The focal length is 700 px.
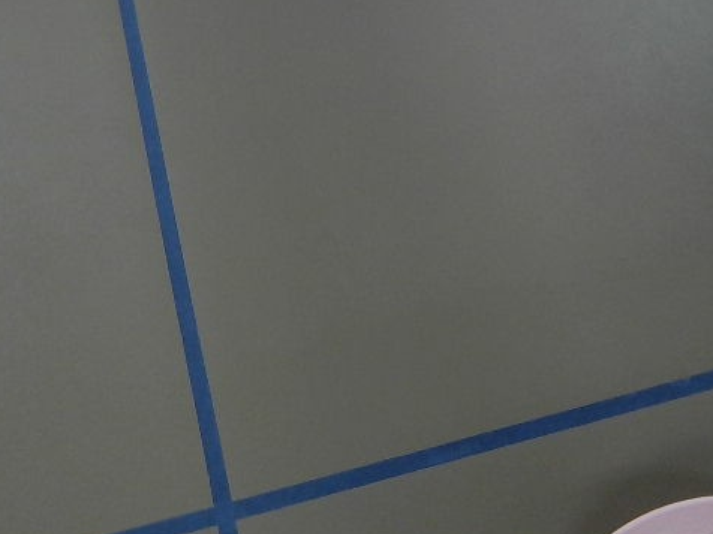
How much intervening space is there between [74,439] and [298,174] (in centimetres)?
20.3

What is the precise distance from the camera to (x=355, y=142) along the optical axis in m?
0.44

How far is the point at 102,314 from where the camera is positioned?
42.5 centimetres

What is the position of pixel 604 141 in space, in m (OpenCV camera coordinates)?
(0.157, -0.080, 0.430)

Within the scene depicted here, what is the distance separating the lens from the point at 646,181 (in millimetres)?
424

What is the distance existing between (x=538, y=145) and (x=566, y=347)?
127 mm

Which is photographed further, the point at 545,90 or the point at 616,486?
the point at 545,90

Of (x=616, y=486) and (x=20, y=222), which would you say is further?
(x=20, y=222)

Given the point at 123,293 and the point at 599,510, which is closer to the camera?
the point at 599,510

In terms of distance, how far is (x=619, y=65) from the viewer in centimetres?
43.8

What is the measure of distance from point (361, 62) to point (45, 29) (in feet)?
0.68

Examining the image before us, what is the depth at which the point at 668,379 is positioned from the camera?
15.89 inches

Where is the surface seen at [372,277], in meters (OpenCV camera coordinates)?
(0.010, 0.006, 0.422)

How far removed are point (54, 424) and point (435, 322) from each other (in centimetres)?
22.9

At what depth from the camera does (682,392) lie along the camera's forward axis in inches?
15.78

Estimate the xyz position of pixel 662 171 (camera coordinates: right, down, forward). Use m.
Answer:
(0.192, -0.060, 0.425)

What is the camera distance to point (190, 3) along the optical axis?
0.46 m

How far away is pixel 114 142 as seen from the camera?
1.452ft

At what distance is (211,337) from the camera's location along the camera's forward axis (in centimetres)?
42.0

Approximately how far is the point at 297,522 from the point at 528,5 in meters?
0.35

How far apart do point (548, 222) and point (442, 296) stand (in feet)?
0.27
